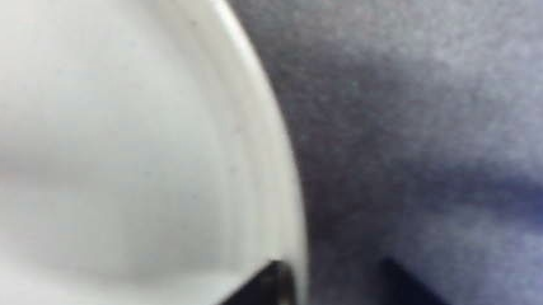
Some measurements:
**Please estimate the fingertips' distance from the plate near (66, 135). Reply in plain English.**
Straight-line range from the fingertips to the plate near (66, 135): 74 mm.

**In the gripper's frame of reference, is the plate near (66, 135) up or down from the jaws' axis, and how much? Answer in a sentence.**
For the arm to point straight at the plate near (66, 135), its up/down shift in the gripper's own frame is 28 mm up.

